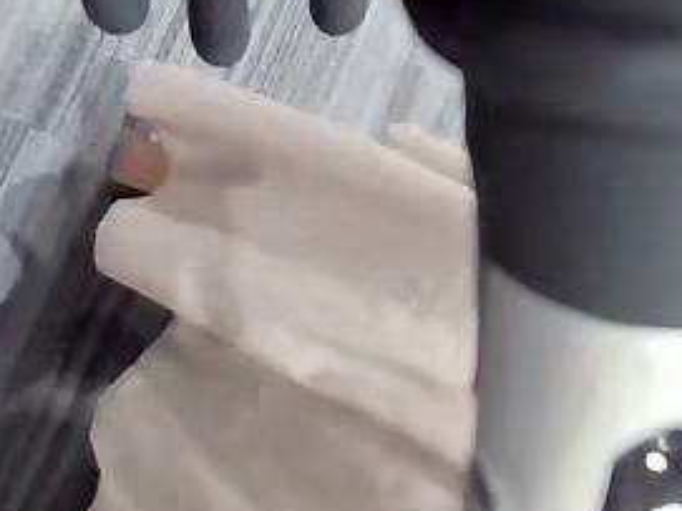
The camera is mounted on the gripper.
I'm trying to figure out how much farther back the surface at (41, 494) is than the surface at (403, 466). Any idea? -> The surface at (41, 494) sits deeper in the scene than the surface at (403, 466), by 12.0 inches.
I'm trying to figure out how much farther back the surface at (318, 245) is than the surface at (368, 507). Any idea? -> The surface at (318, 245) sits deeper in the scene than the surface at (368, 507), by 2.5 inches.
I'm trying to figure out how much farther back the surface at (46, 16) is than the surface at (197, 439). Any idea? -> The surface at (46, 16) sits deeper in the scene than the surface at (197, 439), by 5.1 inches.
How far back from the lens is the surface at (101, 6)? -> The distance from the camera to the surface at (101, 6) is 6.0 inches.
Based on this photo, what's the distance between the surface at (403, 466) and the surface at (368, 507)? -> The direct distance between the surface at (403, 466) and the surface at (368, 507) works out to 0.9 inches.
